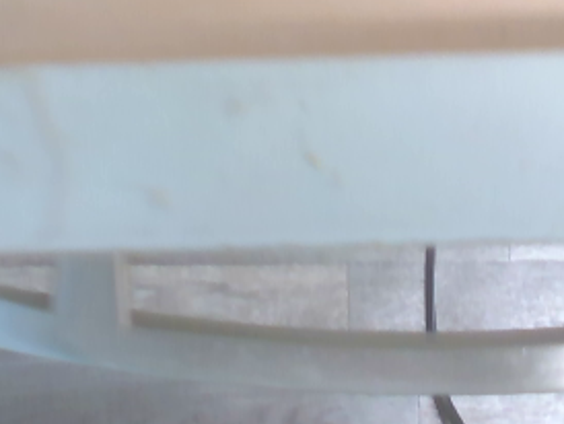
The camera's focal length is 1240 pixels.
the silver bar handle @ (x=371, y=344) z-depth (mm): 181
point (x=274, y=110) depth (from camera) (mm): 122
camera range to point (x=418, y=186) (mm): 124
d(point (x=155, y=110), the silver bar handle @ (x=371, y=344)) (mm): 71
